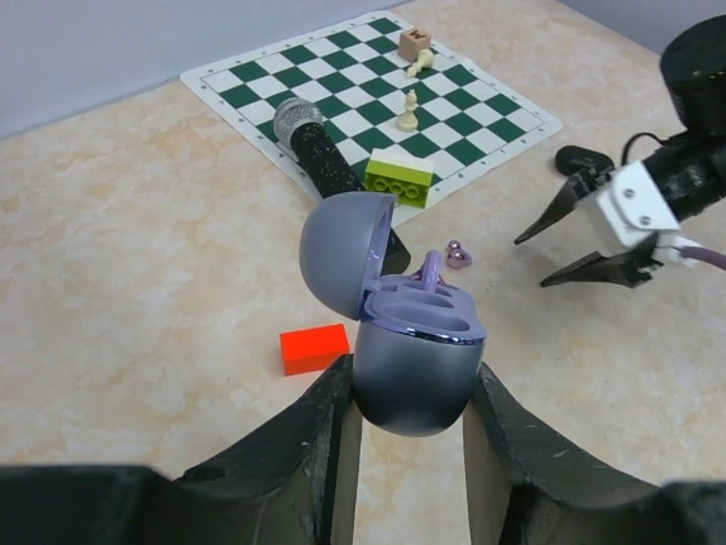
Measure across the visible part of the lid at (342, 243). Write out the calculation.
Actual span ≈ 2.4 cm
Opposite edges: (331, 309), (352, 192)
Span in pixels = √((352 - 331)² + (309 - 192)²) = 119 px
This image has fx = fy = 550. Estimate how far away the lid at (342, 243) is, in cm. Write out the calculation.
Depth = focal length × actual span / span in pixels = 550 × 2.4 / 119 = 11.1 cm
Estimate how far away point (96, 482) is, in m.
0.034
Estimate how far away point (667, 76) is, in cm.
35.5
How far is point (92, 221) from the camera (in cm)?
48.8
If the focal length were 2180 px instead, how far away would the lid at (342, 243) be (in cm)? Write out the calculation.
Depth = focal length × actual span / span in pixels = 2180 × 2.4 / 119 = 44.0 cm
